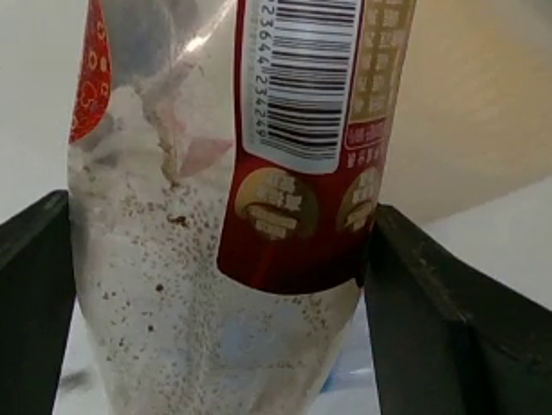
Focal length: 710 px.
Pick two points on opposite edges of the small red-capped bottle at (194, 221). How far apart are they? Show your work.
Actual size ≈ 5.4 cm
Edges: (68, 203), (366, 246)
Size in the image = √((366 − 68)² + (246 − 203)²) = 301 px
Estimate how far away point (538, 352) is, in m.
0.071
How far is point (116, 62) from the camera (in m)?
0.113
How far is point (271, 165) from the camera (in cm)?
11.1
